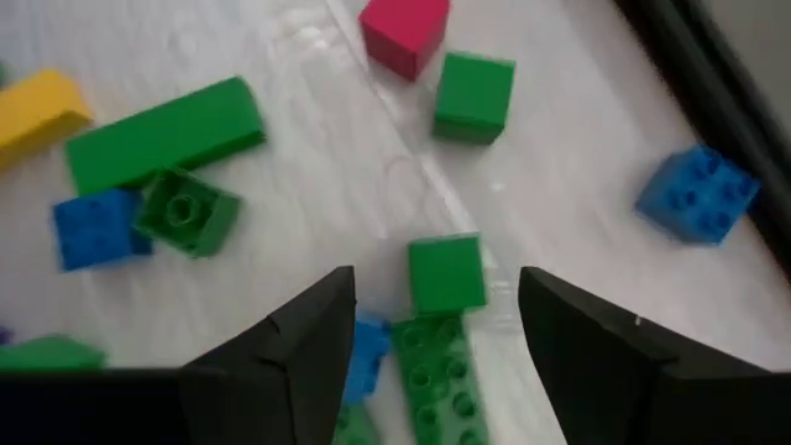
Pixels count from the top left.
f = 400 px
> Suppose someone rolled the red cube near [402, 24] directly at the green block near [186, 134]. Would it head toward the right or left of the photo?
Left.
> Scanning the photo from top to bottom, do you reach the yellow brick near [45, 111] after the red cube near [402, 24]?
Yes.
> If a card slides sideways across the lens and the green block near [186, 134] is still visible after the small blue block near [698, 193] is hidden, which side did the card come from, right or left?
Right.
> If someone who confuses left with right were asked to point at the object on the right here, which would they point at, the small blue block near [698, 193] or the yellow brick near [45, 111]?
The yellow brick.
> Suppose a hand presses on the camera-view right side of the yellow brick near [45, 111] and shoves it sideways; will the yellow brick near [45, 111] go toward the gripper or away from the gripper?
Away from the gripper.
